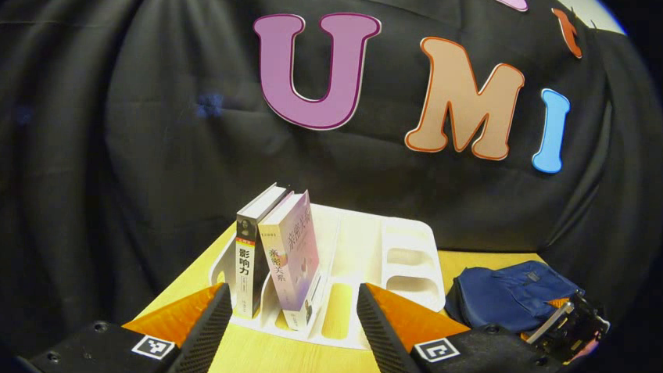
I need the depth offset of the spot at pixel column 307, row 62 relative to the dark-spined book at pixel column 250, row 263, please. [centimetres] Leave out the unit. 19.1
I need the depth offset of the spot at pixel column 292, row 37 relative to the spot at pixel column 268, row 343, please. [centimetres] Leave out the unit. 15.8
I need the depth offset of the spot at pixel column 304, row 220 relative to the pink-covered book at pixel column 293, row 260, please. [centimetres] Leave out the unit. 8.1
Check whether the distance from the camera to the spot at pixel column 251, row 50 is below 90 cm. yes
what depth is the spot at pixel column 331, row 312 at
[centimetres] Leave out the unit. 42.2
